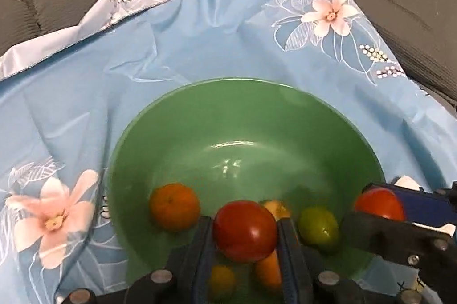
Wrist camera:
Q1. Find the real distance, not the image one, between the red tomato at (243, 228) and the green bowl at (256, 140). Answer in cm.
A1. Roughly 18.0 cm.

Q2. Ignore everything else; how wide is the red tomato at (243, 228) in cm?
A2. Roughly 2.7 cm.

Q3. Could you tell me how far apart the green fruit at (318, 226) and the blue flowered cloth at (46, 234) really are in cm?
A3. Roughly 23.3 cm.

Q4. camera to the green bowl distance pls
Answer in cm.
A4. Roughly 28.2 cm.

